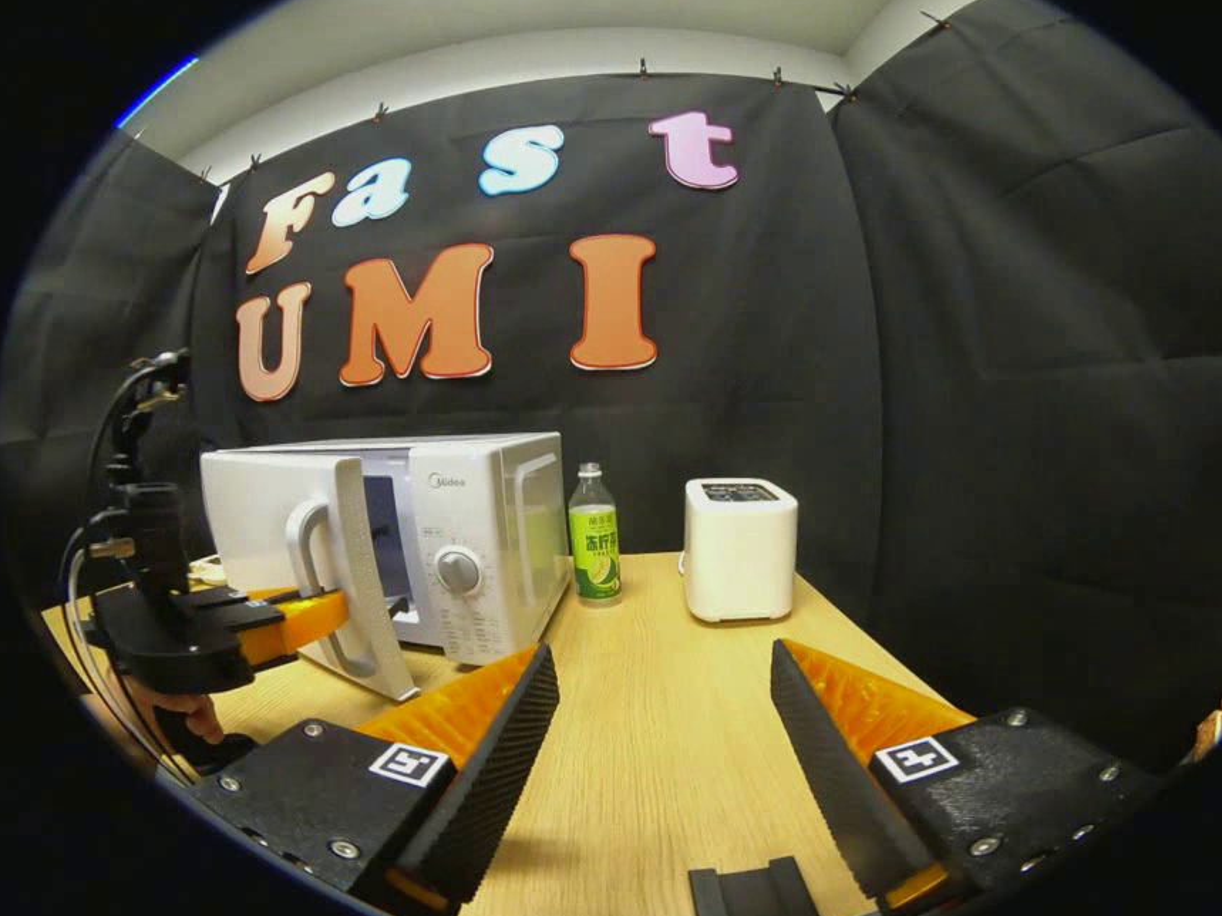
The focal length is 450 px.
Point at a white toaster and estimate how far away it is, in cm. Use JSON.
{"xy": [741, 509], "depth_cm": 48.1}
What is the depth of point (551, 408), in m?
0.82
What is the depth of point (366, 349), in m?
0.78
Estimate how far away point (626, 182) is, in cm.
78.5
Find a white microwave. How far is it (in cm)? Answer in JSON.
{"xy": [437, 541], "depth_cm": 35.9}
